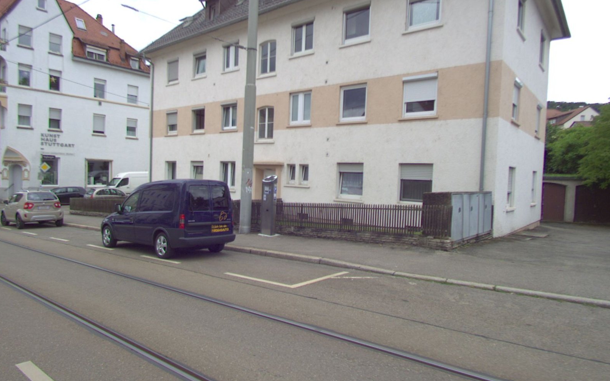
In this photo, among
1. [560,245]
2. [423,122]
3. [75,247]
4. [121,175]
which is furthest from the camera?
[121,175]

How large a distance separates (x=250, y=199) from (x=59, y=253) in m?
5.29

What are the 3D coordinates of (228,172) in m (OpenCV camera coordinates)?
(-3.85, -0.88, 19.06)

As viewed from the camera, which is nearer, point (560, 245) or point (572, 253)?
point (572, 253)

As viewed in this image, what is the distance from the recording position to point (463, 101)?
1220 cm

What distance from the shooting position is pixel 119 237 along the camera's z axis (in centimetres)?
969

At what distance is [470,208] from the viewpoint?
9.81 m

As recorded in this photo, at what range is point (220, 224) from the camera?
8623 millimetres

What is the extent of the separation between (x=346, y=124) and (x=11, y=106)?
2911 centimetres

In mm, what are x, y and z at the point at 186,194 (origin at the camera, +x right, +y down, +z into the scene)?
(-2535, 81, 8048)

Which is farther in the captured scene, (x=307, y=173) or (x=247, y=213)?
(x=307, y=173)

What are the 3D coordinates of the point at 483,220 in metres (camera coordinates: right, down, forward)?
(4.74, 0.78, 10.62)

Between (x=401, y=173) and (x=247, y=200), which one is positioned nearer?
(x=247, y=200)

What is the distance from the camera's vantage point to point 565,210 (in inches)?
885

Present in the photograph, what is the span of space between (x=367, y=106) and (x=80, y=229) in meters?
12.5

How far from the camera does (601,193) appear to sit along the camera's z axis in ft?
73.4

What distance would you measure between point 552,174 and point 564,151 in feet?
7.25

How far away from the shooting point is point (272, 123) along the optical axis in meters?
17.2

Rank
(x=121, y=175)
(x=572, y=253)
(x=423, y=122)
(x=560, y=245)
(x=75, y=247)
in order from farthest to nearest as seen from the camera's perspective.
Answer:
(x=121, y=175)
(x=423, y=122)
(x=560, y=245)
(x=75, y=247)
(x=572, y=253)

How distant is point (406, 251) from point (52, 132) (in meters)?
33.7

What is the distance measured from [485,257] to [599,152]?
15.9 metres

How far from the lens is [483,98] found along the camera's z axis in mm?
11846

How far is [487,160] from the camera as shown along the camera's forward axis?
11803mm
